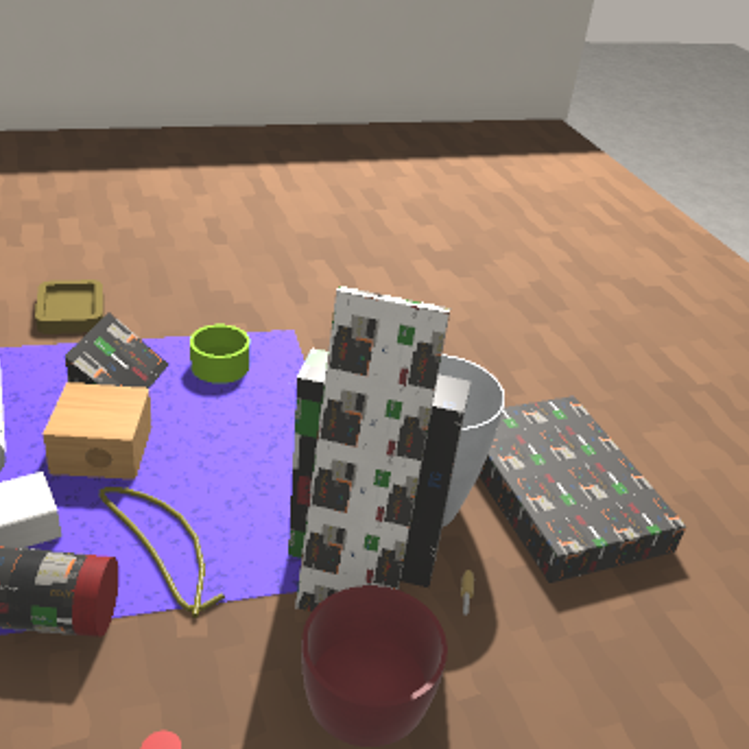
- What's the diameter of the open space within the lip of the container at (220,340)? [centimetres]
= 5.0
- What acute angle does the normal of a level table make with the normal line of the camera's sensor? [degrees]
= 54
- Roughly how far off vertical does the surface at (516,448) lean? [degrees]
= 90
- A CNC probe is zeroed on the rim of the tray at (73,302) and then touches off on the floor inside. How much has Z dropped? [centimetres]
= 0.8
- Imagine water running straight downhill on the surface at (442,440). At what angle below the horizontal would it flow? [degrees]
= 90
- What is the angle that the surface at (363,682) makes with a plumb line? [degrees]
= 90
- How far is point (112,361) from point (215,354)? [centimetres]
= 10.1
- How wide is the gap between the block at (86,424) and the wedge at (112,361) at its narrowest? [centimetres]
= 2.0
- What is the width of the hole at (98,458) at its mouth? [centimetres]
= 2.1
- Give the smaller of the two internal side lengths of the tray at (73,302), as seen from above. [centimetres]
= 4.9
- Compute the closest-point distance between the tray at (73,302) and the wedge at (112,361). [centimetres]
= 4.1
